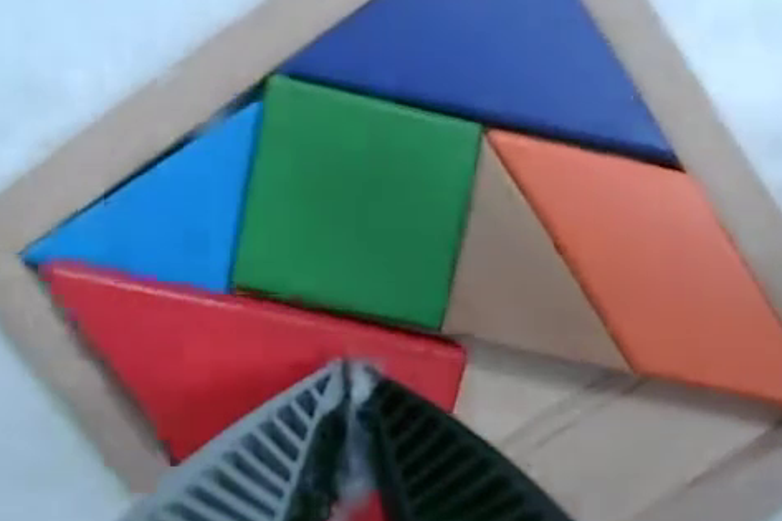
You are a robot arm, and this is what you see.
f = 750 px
- Along the viewing direction, how far away is the square wooden tray located at (688,148)?
a) 8 cm
b) 12 cm
- b)
- Looking at the green square located at (357,205), how wide is it?
a) 3 cm
b) 2 cm
- a)
- how far between the green square located at (357,205) and the red triangle located at (222,356)
a) 2 cm
b) 1 cm
c) 3 cm
- c)
